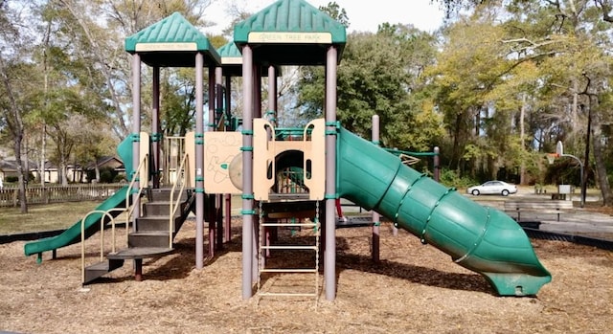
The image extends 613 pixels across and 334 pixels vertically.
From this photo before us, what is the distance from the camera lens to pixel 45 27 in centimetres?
2619

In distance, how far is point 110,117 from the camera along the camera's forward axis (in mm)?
32875

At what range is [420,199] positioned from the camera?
683cm

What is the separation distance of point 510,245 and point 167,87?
29.0 meters

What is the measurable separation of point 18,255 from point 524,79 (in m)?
19.8

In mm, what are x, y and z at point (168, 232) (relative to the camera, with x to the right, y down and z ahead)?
(-2273, 1070, 7742)

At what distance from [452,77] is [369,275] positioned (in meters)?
31.0

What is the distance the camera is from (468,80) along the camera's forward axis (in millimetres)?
23625

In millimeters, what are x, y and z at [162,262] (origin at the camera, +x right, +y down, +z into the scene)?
(-2905, 1931, 9500)

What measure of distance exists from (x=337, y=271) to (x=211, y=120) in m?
4.09

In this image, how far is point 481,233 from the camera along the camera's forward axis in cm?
665

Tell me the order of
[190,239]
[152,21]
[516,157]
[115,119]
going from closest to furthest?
[190,239]
[152,21]
[115,119]
[516,157]

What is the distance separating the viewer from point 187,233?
13703 millimetres

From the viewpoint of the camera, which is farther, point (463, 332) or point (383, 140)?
point (383, 140)

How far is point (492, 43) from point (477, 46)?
2.82 feet

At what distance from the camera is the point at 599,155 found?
25594 mm

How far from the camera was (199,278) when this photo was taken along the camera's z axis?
8125 mm

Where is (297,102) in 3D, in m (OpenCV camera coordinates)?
(-0.80, -5.67, 41.62)

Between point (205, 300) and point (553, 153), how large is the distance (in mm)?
47482

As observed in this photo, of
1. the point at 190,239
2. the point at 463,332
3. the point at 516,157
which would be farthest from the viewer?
the point at 516,157

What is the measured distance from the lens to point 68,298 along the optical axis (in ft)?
22.5

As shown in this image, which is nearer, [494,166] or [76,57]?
[76,57]

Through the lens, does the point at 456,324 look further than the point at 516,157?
No
